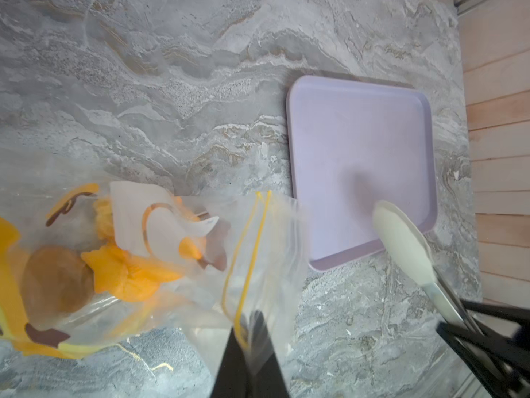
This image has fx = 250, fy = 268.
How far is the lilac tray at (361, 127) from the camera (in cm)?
32.9
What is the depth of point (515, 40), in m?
0.48
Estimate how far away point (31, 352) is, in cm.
16.9
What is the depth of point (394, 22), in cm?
39.2
